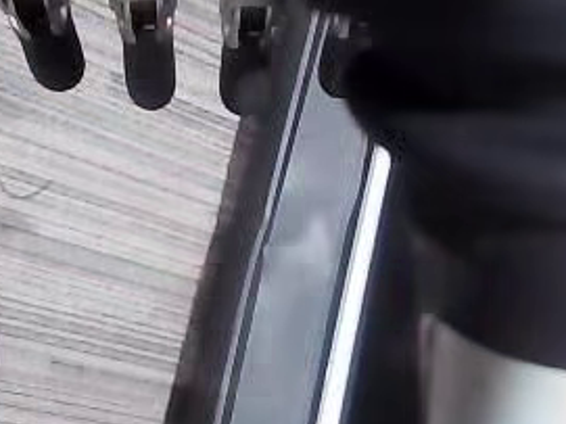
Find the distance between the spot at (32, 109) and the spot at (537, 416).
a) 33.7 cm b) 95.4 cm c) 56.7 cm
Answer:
c) 56.7 cm
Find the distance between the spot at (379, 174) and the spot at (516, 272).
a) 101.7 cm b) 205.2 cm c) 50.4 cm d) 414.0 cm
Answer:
c) 50.4 cm
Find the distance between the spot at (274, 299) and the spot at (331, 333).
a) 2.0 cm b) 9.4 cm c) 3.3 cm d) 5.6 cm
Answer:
d) 5.6 cm
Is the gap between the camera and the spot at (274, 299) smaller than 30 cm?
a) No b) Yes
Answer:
a) No
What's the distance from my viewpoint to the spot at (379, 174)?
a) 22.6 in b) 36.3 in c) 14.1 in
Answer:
a) 22.6 in
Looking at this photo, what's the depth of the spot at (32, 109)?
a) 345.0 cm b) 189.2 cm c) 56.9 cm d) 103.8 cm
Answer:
c) 56.9 cm
